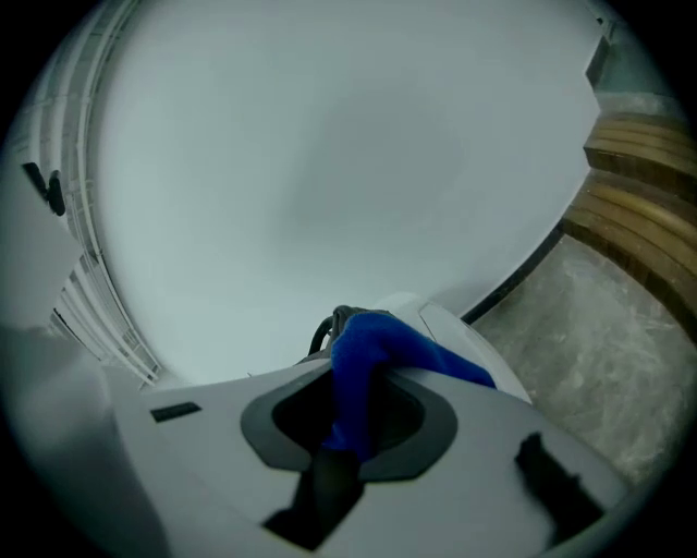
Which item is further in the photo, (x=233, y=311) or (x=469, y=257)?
(x=233, y=311)

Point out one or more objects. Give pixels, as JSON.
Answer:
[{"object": "blue cloth", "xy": [358, 353]}]

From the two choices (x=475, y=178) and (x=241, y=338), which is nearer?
(x=475, y=178)

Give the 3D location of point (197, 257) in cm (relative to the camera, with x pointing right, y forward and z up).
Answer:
(-71.3, 61.0, 10.2)

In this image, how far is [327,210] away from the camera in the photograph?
0.483m

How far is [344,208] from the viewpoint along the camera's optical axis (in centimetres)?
47.6

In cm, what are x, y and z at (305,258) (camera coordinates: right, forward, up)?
(-15.8, 57.9, 7.4)

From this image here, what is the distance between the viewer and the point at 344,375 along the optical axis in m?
0.081

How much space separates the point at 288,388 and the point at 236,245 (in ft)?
2.210

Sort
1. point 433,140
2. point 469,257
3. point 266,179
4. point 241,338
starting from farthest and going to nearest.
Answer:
point 241,338 → point 469,257 → point 266,179 → point 433,140

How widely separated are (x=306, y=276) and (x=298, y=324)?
0.290 metres

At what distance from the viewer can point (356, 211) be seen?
0.479 m

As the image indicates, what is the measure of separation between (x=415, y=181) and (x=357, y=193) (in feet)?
0.565

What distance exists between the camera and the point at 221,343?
0.993 metres

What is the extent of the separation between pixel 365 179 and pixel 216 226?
1.906 feet

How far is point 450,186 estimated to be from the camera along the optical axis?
415mm

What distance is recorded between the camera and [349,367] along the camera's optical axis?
3.19 inches

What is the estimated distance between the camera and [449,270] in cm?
56.3
